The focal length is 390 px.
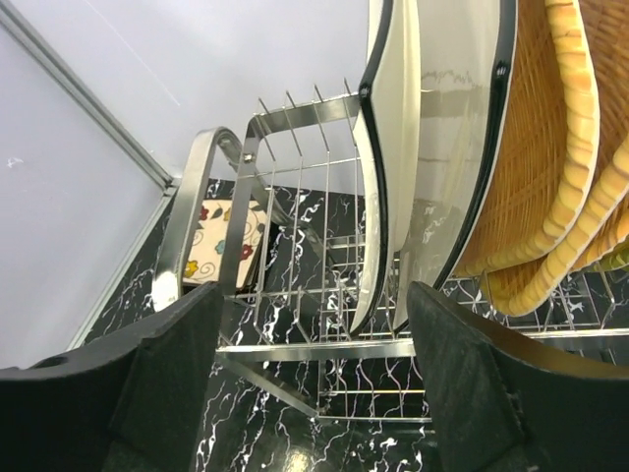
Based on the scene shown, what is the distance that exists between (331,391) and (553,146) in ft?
1.665

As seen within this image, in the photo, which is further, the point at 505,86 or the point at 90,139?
the point at 90,139

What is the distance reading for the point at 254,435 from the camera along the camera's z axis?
595 mm

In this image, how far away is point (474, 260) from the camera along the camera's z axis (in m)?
0.244

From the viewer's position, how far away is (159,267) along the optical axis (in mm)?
266

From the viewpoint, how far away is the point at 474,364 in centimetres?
8.4

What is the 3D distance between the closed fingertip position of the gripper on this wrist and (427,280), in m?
0.080

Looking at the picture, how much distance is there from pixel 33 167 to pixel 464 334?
0.883 metres

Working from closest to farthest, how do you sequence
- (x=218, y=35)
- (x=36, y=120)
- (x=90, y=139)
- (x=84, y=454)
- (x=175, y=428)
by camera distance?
1. (x=84, y=454)
2. (x=175, y=428)
3. (x=218, y=35)
4. (x=36, y=120)
5. (x=90, y=139)

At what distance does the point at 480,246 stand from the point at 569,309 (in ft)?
1.413

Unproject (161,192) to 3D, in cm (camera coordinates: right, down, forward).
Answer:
(-41.2, -12.6, 100.9)

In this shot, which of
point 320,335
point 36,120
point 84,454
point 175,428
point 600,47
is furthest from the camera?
point 36,120

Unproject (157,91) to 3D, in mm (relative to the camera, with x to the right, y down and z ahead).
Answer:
(-299, -276, 711)

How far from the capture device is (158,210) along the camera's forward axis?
0.960m

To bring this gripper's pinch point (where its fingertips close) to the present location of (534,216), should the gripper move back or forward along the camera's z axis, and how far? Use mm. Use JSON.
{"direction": "forward", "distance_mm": 41}

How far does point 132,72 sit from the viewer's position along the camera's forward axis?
0.684 metres

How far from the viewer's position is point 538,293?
0.625ft

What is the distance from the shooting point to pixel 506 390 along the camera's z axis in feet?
0.228

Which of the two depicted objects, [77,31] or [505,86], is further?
[77,31]

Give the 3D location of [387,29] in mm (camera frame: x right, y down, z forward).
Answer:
(20, -61, 111)

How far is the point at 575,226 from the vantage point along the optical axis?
0.163 metres

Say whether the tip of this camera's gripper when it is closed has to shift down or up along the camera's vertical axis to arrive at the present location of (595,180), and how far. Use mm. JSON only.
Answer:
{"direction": "up", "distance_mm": 44}

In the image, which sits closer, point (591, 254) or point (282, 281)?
point (591, 254)

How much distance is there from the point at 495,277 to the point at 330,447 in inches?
16.98

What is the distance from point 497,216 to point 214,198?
2.505 ft

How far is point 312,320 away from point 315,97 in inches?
14.42

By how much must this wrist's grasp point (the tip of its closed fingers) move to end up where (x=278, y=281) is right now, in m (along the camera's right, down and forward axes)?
(-0.073, 0.059, 0.582)
